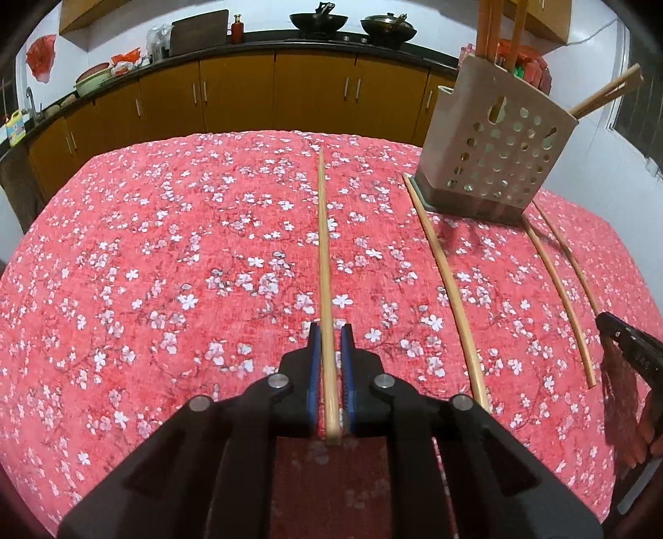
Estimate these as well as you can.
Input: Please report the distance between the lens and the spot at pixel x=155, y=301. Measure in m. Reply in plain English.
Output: Its depth is about 0.128 meters.
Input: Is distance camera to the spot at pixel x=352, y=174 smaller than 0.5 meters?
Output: Yes.
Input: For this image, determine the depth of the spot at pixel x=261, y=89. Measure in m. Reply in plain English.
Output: Roughly 0.968 meters from the viewpoint.
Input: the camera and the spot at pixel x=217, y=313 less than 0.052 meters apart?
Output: No.
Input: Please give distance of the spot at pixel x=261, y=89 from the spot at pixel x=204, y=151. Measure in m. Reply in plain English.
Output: That's roughly 1.041 meters.
